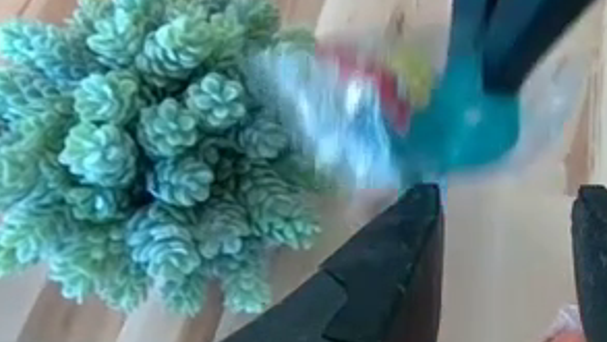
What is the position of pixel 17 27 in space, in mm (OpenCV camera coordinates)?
(-111, -58, 292)

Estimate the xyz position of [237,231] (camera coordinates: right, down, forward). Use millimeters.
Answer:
(-23, 21, 260)

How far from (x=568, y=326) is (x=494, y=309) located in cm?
3.9

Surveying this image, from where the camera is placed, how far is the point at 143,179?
0.26 metres

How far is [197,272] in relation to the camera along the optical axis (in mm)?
272

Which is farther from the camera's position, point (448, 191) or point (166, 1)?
point (448, 191)

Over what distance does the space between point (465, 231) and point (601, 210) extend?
27.4cm

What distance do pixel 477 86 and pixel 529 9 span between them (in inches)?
0.70

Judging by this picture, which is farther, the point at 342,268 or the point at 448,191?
the point at 448,191

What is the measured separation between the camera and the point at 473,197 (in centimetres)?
36.4

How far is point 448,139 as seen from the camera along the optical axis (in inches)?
5.00

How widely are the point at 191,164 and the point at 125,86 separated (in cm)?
3.6

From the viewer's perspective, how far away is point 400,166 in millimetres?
132

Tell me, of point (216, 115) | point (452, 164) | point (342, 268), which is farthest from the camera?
point (216, 115)

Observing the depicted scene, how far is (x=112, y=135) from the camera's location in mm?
240

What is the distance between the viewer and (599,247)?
85 mm

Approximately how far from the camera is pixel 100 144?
0.24 m

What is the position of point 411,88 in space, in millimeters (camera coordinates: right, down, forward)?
(21, -16, 128)

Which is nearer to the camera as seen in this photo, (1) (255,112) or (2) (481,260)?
(1) (255,112)

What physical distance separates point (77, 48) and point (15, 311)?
5.93 inches

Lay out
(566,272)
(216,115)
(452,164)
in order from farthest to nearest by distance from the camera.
1. (566,272)
2. (216,115)
3. (452,164)

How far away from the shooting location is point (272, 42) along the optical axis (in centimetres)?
27.6

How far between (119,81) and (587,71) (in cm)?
28.2
